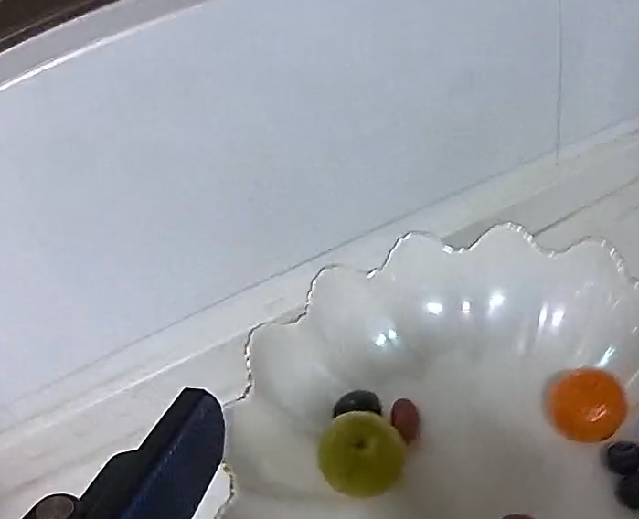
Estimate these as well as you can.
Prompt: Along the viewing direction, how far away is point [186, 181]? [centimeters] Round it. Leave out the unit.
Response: 32

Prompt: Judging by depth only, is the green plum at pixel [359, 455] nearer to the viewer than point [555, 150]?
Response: yes

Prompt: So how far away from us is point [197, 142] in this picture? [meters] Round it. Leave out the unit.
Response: 0.31

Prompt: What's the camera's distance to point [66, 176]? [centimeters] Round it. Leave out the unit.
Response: 28

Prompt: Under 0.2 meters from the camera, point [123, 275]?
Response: no

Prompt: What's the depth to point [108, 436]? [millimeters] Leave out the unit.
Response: 369

